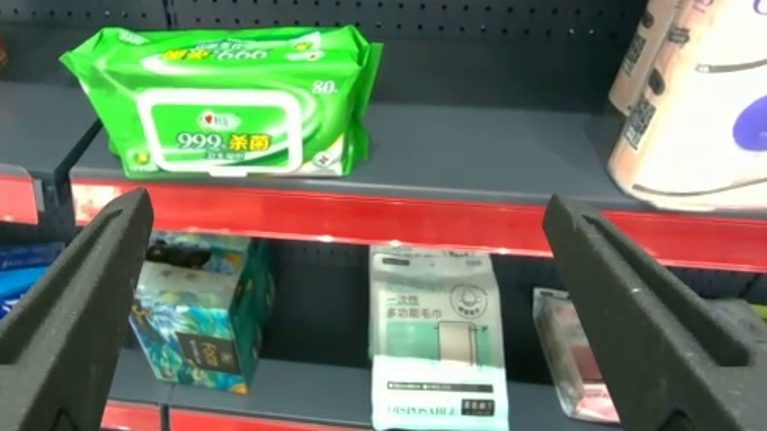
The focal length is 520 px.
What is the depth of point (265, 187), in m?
0.398
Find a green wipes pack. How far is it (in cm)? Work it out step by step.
Position in the image: (223, 99)
Edge pixels: (92, 104), (368, 100)
Size in the image = √((368 − 92)² + (104 − 100)²) = 276 px
Physical size ≈ 19.5 cm
Depth = focal length × physical size / size in the image = 520 × 19.5 / 276 = 36.7 cm
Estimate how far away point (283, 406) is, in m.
0.673
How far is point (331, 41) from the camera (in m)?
0.366
